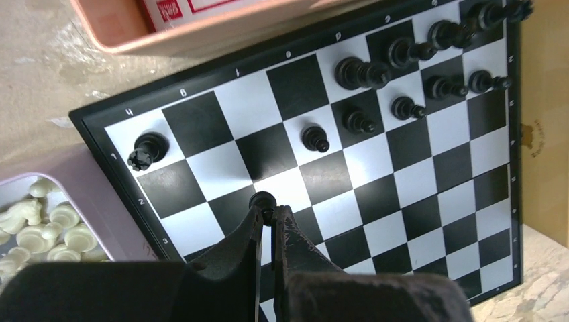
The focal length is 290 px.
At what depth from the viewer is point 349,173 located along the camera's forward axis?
0.650 ft

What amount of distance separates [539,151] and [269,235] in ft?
0.722

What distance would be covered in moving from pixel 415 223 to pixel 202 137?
171 millimetres

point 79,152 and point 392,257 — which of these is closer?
point 79,152

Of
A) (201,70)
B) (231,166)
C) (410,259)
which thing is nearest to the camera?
(201,70)

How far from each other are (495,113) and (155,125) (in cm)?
23.0

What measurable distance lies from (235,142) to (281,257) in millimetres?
108

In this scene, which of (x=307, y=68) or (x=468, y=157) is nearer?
(x=307, y=68)

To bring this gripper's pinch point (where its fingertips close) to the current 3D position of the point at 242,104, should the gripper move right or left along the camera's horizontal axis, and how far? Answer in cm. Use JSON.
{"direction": "left", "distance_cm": 1.9}

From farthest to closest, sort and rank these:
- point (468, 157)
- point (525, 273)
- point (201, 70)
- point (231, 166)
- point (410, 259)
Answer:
point (525, 273) > point (410, 259) > point (468, 157) > point (231, 166) > point (201, 70)

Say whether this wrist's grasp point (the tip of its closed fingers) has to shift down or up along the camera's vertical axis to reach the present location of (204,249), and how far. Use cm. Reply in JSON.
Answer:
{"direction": "down", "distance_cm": 3.4}

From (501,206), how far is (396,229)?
0.316 ft

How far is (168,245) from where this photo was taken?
19.0 centimetres

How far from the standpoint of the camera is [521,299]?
1.021ft

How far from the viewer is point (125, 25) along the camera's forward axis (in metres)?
0.114

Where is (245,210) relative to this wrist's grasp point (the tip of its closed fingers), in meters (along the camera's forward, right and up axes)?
(0.044, -0.021, -0.006)

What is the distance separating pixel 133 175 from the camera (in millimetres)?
171

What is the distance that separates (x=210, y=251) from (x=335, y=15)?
0.145 m

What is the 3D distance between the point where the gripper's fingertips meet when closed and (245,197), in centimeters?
4.6

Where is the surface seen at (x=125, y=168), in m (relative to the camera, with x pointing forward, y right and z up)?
(0.168, -0.096, -0.003)

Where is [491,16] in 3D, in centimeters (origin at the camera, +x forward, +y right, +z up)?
(17.7, 12.6, 9.1)

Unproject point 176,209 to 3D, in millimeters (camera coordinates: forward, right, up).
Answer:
(183, -71, -29)

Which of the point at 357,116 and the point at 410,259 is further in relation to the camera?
the point at 410,259

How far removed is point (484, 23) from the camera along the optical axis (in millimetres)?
176

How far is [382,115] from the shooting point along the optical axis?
189mm

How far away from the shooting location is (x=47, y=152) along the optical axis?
0.170 metres

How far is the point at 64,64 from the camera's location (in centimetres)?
15.9
